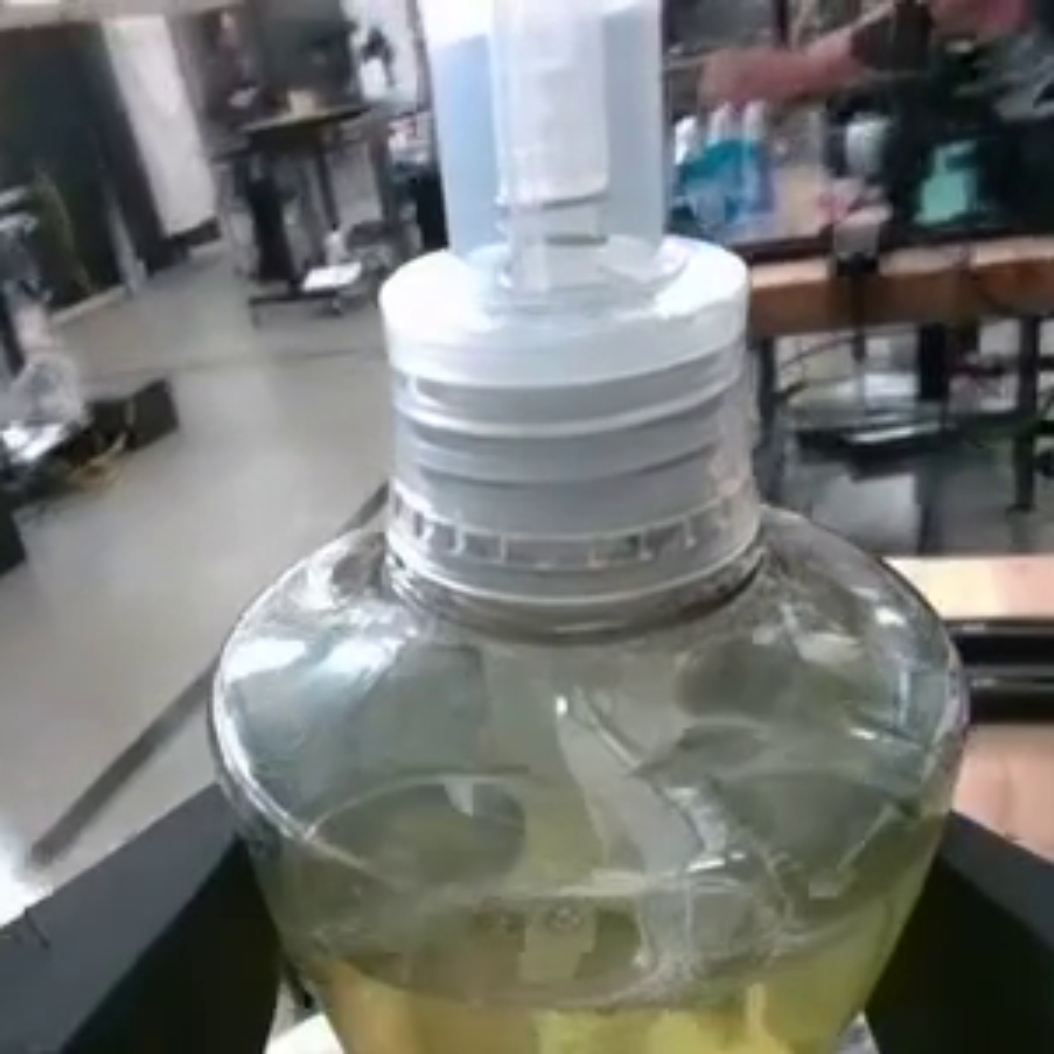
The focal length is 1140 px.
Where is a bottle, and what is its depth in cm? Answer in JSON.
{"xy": [586, 705], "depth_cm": 8.3}
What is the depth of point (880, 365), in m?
2.876
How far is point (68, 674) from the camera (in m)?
2.900
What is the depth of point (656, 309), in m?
0.077
